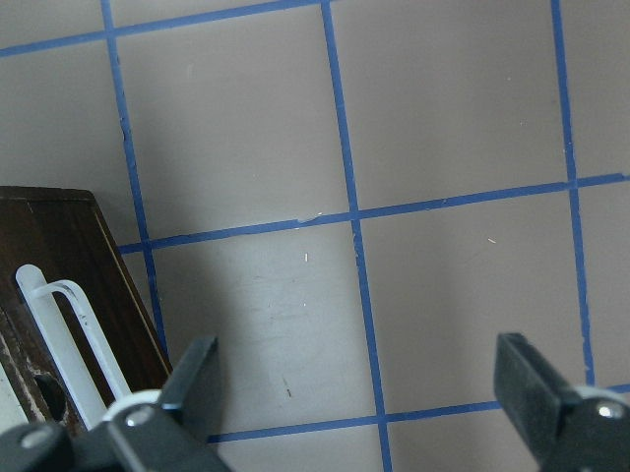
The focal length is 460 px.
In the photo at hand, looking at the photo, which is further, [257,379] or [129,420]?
[257,379]

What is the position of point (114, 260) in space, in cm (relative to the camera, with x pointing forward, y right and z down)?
(49.4, -22.3, 2.8)

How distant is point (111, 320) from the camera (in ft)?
1.462

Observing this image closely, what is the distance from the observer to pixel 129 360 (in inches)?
17.56

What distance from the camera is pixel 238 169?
0.500m

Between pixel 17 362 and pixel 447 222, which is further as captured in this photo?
pixel 447 222

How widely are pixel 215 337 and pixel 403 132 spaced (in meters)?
0.307

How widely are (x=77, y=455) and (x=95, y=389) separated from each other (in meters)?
0.311

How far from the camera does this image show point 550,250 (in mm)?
500

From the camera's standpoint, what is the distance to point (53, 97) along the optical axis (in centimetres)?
49.7

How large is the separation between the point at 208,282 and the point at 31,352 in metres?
0.201

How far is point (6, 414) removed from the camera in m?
0.298

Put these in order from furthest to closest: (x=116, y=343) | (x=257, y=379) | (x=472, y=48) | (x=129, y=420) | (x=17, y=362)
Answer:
(x=257, y=379), (x=472, y=48), (x=116, y=343), (x=17, y=362), (x=129, y=420)

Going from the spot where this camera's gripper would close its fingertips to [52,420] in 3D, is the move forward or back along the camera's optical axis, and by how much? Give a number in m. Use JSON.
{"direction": "forward", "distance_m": 0.165}

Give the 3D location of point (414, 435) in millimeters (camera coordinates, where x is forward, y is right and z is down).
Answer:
(523, 105, 229)

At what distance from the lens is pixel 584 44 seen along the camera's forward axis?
47.5 centimetres

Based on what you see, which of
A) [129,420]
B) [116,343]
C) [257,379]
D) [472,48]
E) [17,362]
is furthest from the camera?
[257,379]

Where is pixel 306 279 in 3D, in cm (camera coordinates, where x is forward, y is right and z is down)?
(50.8, -1.8, 5.0)

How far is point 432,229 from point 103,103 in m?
0.381

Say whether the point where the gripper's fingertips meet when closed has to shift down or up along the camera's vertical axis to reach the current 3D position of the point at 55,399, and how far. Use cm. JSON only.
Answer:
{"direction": "down", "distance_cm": 8.3}

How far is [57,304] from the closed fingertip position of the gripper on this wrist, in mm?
322

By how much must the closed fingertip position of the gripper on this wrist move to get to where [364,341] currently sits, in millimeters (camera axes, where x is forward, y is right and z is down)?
(354, 35, 81)

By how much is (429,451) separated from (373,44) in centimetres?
45.5

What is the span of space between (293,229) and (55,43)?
324mm

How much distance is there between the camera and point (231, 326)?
0.515 meters

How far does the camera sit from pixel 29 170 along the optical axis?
0.504 metres

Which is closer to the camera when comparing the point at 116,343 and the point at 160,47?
the point at 116,343
